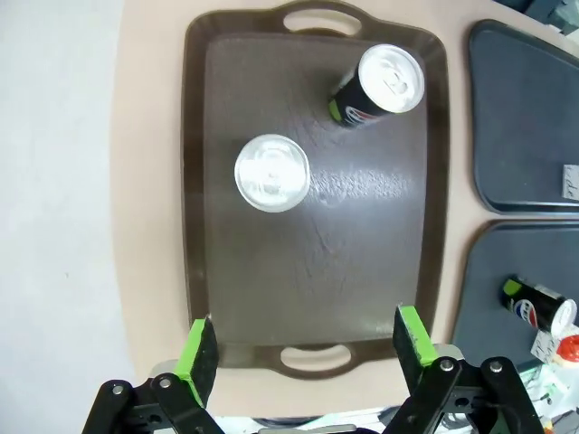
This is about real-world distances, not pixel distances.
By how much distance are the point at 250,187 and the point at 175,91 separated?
0.569 ft

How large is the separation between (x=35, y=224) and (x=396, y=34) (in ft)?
1.587

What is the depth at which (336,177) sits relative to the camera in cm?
34.4

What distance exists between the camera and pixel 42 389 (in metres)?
0.368

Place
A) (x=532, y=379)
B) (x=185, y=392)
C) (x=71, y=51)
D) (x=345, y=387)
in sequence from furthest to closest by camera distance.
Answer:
(x=532, y=379), (x=345, y=387), (x=71, y=51), (x=185, y=392)

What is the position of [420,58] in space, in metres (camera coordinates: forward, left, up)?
(0.325, -0.145, 0.205)

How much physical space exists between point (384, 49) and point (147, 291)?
34.2cm

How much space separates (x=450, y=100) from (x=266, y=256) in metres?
0.273

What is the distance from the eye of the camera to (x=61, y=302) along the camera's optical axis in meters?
0.341

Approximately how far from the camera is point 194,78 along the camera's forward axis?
29.4 cm

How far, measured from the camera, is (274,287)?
363mm

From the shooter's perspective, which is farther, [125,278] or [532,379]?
[532,379]

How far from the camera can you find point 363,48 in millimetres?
316

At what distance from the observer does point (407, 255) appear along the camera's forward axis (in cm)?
37.3

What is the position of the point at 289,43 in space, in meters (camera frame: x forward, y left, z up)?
(0.307, 0.006, 0.202)

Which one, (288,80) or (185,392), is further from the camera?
(288,80)

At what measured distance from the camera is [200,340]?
116 millimetres
